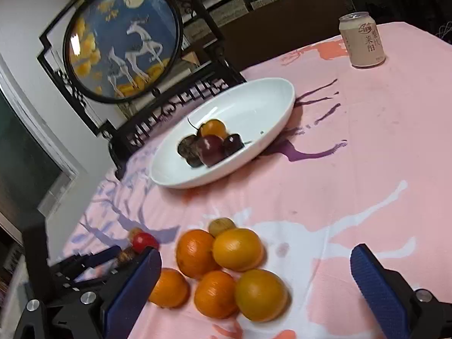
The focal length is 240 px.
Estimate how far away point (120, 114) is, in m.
1.41
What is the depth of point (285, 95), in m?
0.33
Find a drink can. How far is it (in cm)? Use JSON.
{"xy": [357, 27], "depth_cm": 28.5}
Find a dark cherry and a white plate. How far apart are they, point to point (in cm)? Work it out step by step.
Dark cherry: pixel (208, 146), depth ≈ 28.9 cm
White plate: pixel (255, 110), depth ≈ 38.0 cm
Difference in the image plane ≈ 9.4 cm
Depth difference = 38.0 − 28.9 = 9.1 cm
Total distance = √(difference in the image plane² + depth difference²) = √(9.4² + 9.1²) = 13.1 cm
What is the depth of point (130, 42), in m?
0.41
